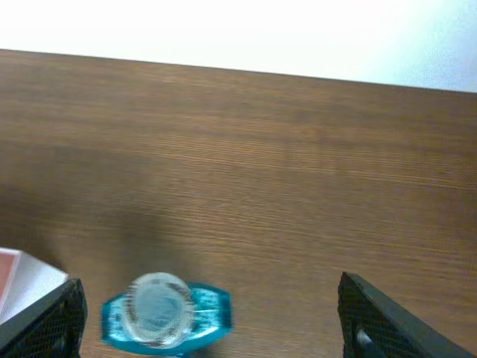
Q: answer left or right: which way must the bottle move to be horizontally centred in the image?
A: right
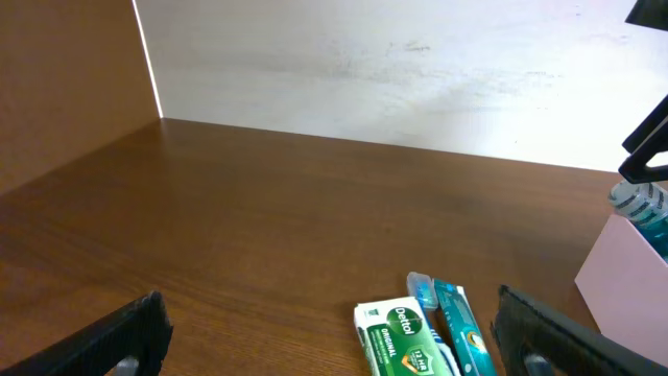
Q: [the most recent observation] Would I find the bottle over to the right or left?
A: right
